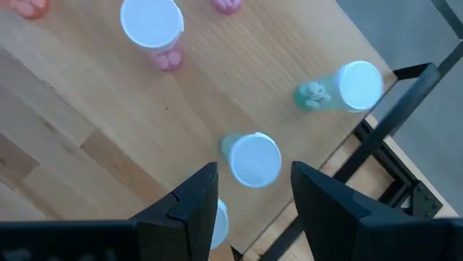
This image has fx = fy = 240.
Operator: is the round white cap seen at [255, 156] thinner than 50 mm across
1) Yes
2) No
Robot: 1)
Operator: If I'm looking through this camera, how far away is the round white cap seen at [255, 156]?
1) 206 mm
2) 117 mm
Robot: 2)
